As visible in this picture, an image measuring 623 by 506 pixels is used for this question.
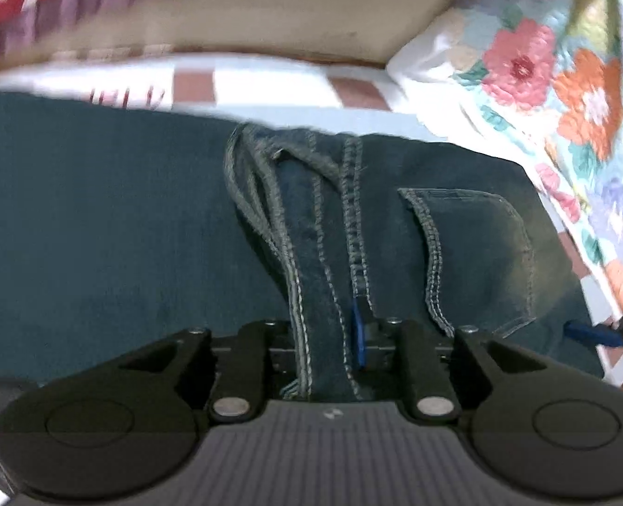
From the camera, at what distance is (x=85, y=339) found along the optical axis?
148 mm

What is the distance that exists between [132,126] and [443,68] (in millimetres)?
418

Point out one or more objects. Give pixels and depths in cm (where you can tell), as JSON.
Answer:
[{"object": "back pocket", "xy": [480, 254]}, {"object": "beige headboard", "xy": [234, 26], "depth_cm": 33.5}, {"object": "floral quilt", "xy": [606, 100], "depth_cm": 35.9}]

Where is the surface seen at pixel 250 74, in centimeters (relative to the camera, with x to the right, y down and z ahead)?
(-6.9, -19.4, 34.2)

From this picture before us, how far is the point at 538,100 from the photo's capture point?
448mm

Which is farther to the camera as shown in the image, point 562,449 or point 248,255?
point 248,255

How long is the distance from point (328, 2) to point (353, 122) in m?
0.16

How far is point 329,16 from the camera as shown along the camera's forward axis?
0.35m

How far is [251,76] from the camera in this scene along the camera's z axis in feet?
1.12

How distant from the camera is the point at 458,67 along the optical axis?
0.42 m

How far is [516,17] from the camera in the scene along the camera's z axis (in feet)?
1.13

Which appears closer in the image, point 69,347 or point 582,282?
point 69,347

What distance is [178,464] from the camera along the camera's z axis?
0.05 meters

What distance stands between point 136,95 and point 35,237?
0.618ft

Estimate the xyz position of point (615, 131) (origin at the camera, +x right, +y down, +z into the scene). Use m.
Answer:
(0.456, -0.174, 0.350)

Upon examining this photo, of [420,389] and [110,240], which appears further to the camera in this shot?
[110,240]

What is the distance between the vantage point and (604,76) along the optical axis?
34.9 cm

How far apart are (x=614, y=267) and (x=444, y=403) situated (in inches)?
17.68
